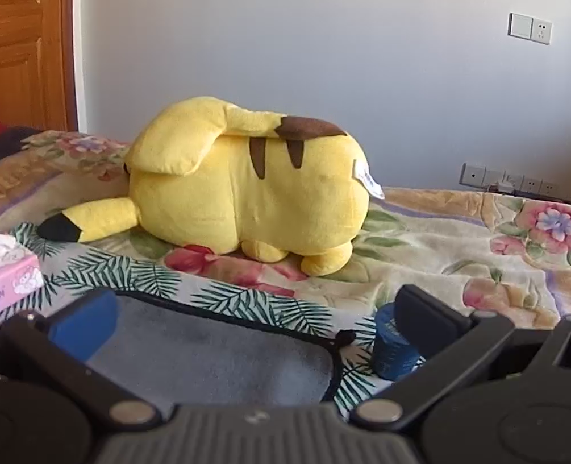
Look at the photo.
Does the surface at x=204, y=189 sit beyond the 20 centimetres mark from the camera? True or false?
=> True
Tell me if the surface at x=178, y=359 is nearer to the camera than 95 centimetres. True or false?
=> True
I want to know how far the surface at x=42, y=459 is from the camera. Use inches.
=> The distance from the camera to the surface at x=42, y=459 is 1.7 inches.
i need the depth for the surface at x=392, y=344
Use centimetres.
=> The surface at x=392, y=344 is at a depth of 40.0 centimetres.
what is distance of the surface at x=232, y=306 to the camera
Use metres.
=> Looking through the camera, the surface at x=232, y=306 is about 0.513 metres away.
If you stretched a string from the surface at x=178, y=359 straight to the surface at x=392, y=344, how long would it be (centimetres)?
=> The 3D distance between the surface at x=178, y=359 and the surface at x=392, y=344 comes to 21.7 centimetres.
